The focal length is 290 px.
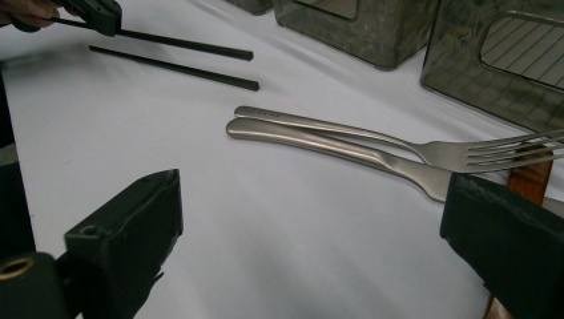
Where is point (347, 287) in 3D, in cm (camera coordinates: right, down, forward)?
(3.0, 5.7, 13.0)

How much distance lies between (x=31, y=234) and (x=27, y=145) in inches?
3.12

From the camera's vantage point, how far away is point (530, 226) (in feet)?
0.206

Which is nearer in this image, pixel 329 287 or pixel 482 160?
pixel 329 287

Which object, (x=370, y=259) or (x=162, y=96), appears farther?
(x=162, y=96)

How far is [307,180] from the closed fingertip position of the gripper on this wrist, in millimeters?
59

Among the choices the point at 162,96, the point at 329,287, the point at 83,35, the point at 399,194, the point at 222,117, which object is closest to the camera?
the point at 329,287

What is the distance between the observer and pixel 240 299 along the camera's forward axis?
133mm

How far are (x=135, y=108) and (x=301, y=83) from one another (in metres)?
0.141

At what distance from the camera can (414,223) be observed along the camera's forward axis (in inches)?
5.68

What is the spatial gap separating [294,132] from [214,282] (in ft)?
0.339

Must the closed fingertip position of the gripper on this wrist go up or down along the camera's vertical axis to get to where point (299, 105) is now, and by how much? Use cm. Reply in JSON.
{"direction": "up", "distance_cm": 4.9}

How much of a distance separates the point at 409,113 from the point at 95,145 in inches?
9.09

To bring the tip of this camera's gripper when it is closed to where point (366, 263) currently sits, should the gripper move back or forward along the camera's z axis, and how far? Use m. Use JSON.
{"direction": "forward", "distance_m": 0.023}

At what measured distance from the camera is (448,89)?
0.637 ft

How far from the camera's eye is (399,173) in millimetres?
163

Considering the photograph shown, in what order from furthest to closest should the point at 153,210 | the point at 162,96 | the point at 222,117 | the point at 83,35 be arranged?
the point at 83,35 → the point at 162,96 → the point at 222,117 → the point at 153,210

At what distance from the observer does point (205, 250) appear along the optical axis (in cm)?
15.1

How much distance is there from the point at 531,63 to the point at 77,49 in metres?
0.445

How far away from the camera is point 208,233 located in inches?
6.20

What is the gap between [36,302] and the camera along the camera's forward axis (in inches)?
1.82

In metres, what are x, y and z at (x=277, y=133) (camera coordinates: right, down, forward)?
(-0.002, -0.018, 0.194)

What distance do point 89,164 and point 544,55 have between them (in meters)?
0.344

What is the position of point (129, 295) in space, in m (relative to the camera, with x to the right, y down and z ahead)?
(-0.033, 0.030, 0.063)

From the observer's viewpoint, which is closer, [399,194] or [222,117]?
[399,194]

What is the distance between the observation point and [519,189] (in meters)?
0.141

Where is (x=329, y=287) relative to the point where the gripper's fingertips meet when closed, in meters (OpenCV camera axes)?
(0.013, 0.050, 0.018)
